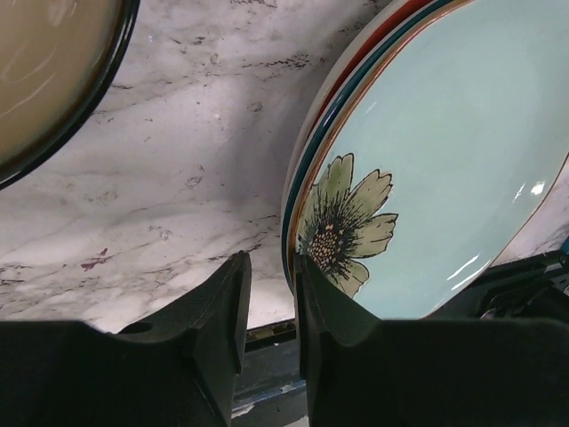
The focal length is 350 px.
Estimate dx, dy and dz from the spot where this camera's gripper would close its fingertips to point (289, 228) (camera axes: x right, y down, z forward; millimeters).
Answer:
(8, -15, -5)

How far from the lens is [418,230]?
8.45 inches

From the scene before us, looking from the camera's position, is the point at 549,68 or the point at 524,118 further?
the point at 524,118

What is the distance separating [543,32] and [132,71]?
0.573 feet

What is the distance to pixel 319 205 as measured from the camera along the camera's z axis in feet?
0.50

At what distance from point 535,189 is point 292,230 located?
0.18m

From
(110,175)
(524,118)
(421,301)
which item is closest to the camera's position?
(110,175)

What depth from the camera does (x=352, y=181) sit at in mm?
161

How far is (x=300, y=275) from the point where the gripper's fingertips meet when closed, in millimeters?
35

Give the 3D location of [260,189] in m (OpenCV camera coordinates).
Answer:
(-0.014, -0.015, 0.182)

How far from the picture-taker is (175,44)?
0.427ft

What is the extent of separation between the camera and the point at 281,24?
142mm

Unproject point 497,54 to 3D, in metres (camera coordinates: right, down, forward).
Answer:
(0.094, -0.073, 0.154)

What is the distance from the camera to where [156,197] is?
0.521ft

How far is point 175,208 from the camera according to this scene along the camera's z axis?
166 millimetres

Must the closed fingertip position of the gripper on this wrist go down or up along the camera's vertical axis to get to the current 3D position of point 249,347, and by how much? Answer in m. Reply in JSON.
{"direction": "down", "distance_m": 0.076}

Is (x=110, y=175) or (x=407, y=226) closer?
(x=110, y=175)

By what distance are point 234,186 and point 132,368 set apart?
0.13 meters

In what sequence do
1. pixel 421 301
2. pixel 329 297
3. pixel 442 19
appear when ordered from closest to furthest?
1. pixel 329 297
2. pixel 442 19
3. pixel 421 301

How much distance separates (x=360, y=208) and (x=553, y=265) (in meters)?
0.38

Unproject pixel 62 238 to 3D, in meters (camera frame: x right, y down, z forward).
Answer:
(-0.098, 0.009, 0.150)

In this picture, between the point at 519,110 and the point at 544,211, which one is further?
the point at 544,211

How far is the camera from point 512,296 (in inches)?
15.90

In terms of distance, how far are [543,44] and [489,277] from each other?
274 millimetres

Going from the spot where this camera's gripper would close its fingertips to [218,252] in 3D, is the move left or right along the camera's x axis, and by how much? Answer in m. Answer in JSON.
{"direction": "left", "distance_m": 0.031}

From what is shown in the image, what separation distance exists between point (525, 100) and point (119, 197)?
0.687 feet

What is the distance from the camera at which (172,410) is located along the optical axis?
6.0 cm
